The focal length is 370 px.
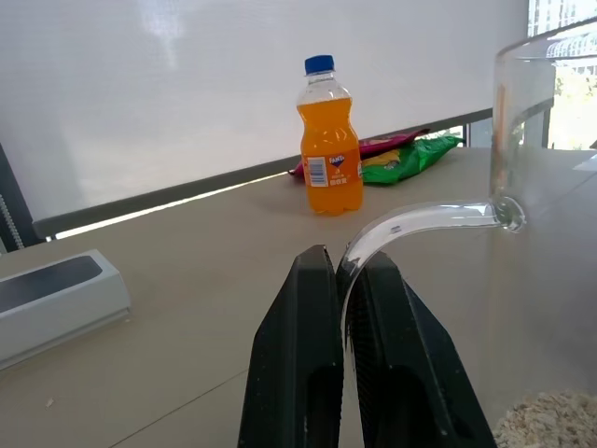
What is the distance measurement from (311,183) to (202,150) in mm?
367

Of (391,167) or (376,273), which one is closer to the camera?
(376,273)

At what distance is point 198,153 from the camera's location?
2.256 ft

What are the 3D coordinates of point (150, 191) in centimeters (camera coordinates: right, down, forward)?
(-26.4, -6.3, 65.6)

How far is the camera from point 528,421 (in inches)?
4.45

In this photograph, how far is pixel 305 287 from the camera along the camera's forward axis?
0.237 ft

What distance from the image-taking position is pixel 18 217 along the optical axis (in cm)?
55.8

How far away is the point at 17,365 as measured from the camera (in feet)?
0.708

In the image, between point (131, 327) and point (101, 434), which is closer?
point (101, 434)

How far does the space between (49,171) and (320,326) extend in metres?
0.656

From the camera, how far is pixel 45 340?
22.3 centimetres

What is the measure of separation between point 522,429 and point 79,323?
241 mm

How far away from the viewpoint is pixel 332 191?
1.263ft

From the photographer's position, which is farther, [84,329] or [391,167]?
[391,167]

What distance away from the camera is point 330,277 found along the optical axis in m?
0.074

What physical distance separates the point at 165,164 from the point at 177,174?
0.027 metres

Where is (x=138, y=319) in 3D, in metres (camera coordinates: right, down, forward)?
(-0.108, 0.062, 0.248)

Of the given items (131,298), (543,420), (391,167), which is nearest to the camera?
(543,420)

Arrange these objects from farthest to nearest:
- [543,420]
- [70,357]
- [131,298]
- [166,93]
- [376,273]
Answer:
[166,93]
[131,298]
[70,357]
[543,420]
[376,273]

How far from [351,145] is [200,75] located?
16.18 inches

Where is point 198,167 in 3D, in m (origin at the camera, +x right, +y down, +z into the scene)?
(-0.189, -0.111, 0.692)

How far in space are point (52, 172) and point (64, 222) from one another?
8.1cm

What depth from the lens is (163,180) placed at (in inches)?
26.20
